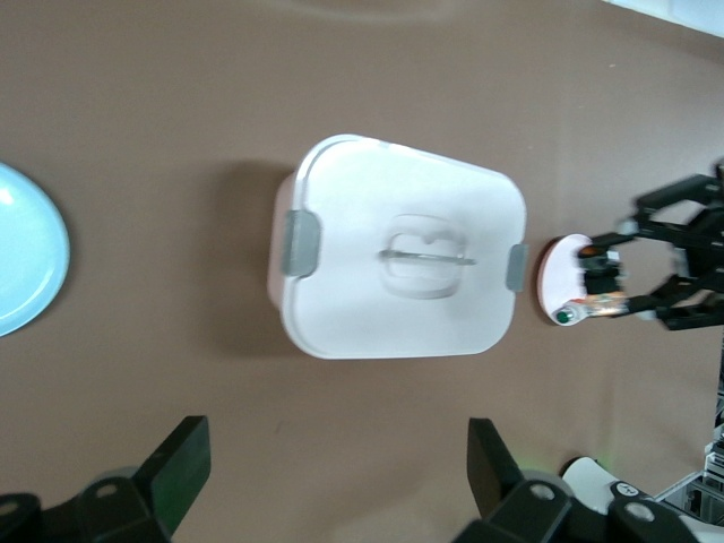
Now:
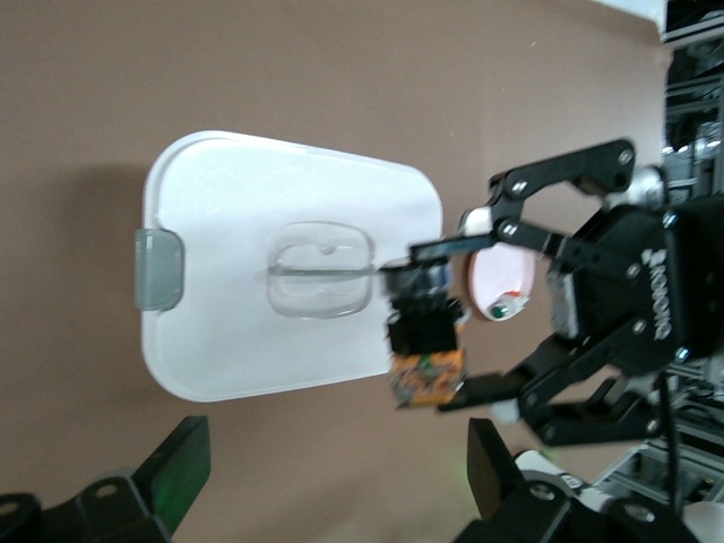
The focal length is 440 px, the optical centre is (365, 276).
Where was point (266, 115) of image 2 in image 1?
[372, 124]
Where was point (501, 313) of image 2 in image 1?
[567, 318]
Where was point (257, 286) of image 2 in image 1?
[372, 265]
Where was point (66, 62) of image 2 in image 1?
[226, 77]
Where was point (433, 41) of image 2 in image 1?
[519, 62]
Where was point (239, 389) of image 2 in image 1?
[351, 351]
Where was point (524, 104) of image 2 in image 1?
[599, 122]
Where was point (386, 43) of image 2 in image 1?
[477, 63]
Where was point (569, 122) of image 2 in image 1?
[643, 140]
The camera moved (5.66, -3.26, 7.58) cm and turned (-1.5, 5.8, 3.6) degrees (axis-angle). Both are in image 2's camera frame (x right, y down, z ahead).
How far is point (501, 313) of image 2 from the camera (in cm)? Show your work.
Match in image 1: (567, 318)
Lens distortion: small
With the camera's turn undone = (567, 318) rotated by (1.5, -5.8, -3.6) degrees = (517, 294)
Disparity in y = 294 - 313 = -19 px
Pixels from centre = 294 - 276 = 18 px
Depth = (focal length * move down - pixels from centre * move ahead) / disparity = (440 * (-3.26) - 18 * 7.58) / (-19) = (-1434.4 - 136.44) / (-19) = -1570.84 / (-19) = 82.7 cm
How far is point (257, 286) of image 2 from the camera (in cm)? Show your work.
Match in image 1: (372, 265)
Lens distortion: small
With the camera's turn undone = (372, 265) rotated by (1.5, -5.8, -3.6) degrees = (326, 254)
Disparity in x = 326 - 257 = 69 px
Pixels from centre = 326 - 365 = -39 px
Depth = (focal length * move right - pixels from centre * move ahead) / disparity = (440 * 5.66 - (-39) * 7.58) / 69 = (2490.4 - (-295.62)) / 69 = 2786.02 / 69 = 40.4 cm
